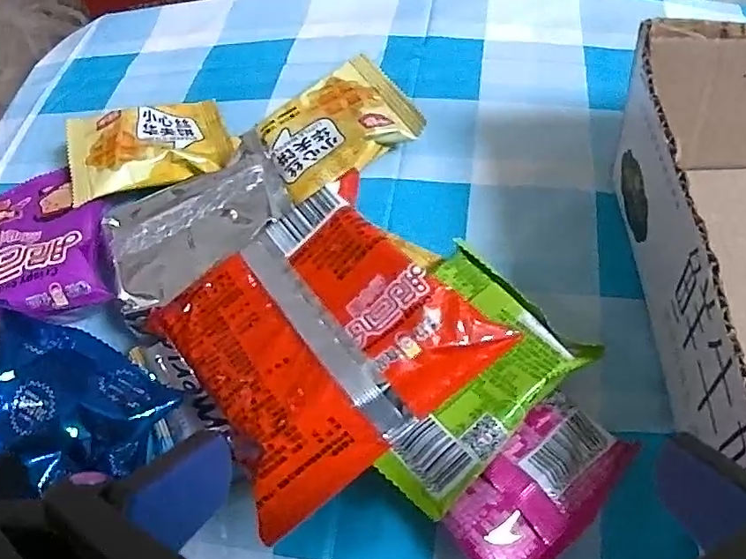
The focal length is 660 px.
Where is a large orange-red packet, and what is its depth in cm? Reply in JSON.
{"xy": [425, 340], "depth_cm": 18.0}
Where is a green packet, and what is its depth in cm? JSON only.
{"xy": [435, 463], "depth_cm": 19.3}
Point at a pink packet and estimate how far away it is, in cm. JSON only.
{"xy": [548, 483], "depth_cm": 20.2}
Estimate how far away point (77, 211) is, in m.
0.26
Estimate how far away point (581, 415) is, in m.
0.22
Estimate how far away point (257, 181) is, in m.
0.26
